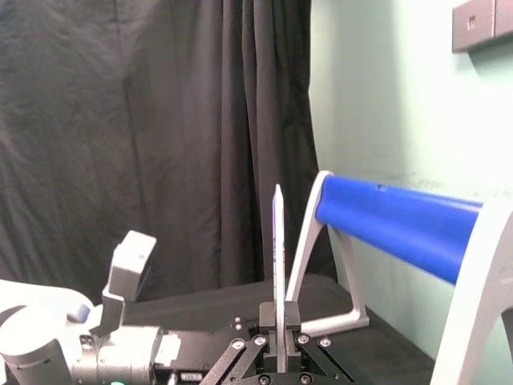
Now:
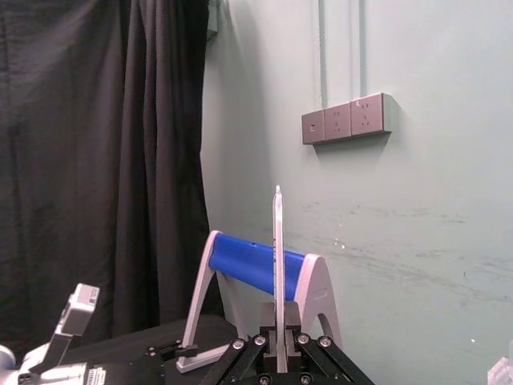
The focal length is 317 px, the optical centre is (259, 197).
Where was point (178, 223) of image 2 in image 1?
[283, 169]
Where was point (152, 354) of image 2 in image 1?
[238, 326]
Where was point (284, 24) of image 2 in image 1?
out of view
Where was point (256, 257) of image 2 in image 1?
[385, 206]
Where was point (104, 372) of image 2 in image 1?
[179, 342]
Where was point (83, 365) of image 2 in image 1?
[155, 329]
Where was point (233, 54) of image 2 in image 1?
out of view
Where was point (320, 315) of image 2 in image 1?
[507, 313]
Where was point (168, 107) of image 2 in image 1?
[269, 31]
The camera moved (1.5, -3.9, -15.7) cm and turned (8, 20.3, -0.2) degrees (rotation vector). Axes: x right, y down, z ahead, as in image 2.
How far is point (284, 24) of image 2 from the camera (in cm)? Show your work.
Match in image 1: out of view, so can't triangulate
Depth by eye: about 101.0 cm
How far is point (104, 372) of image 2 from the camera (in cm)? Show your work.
Match in image 1: (179, 342)
Lens distortion: small
Without the rotation = (179, 342) rotated by (-8, -20.3, 0.2) degrees = (26, 434)
Parallax in x = 26 - 104 = -78 px
Pixels from centre = 26 - 259 = -233 px
Depth = (focal length * move right - pixels from centre * move ahead) / parallax = (317 * 1.5 - (-233) * (-15.7)) / (-78) = (475.5 - 3658.1) / (-78) = -3182.6 / (-78) = 40.8 cm
